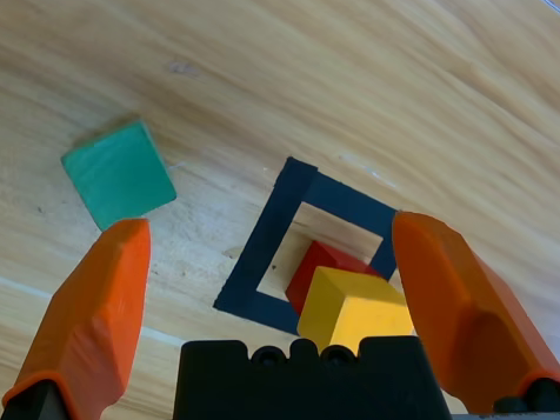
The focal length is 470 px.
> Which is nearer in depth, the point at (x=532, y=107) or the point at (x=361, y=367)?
The point at (x=361, y=367)
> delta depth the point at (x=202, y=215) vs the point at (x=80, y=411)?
About 18 cm
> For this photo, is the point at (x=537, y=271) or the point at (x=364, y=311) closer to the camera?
The point at (x=364, y=311)
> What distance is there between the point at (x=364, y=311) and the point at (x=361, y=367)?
About 14 cm
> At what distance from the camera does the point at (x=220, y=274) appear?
About 28 cm
